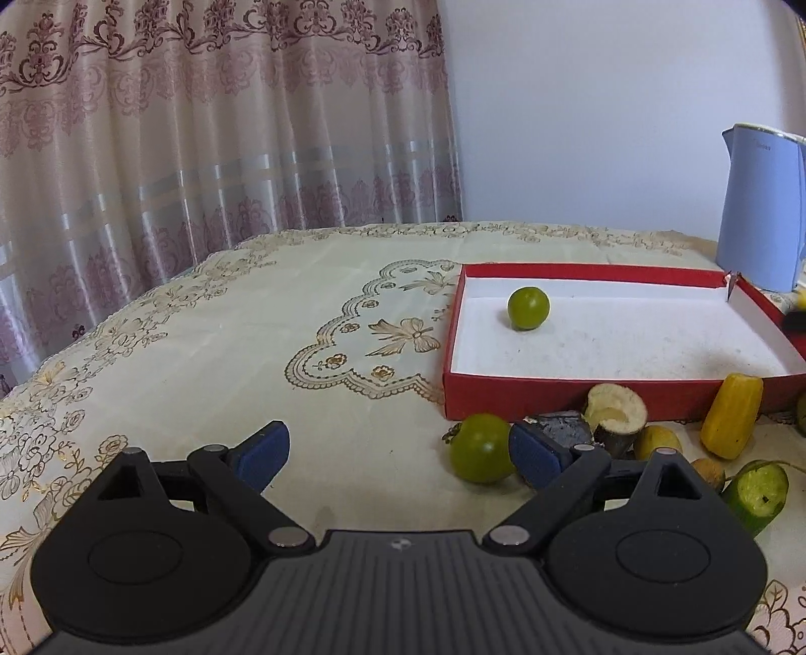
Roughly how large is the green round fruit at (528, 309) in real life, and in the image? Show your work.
Physical span ≈ 3.4 cm
Edges: (528, 287), (528, 329)
Span in the image = 329 - 287 = 42 px
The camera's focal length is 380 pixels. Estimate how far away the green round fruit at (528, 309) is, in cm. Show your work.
Distance = focal length * physical span / span in the image = 380 * 3.4 / 42 = 30.8 cm
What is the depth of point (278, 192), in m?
0.879
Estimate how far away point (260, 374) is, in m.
0.285
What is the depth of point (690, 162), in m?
0.853
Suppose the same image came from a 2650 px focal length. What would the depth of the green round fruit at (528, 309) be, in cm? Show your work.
Distance = focal length * physical span / span in the image = 2650 * 3.4 / 42 = 214.5 cm
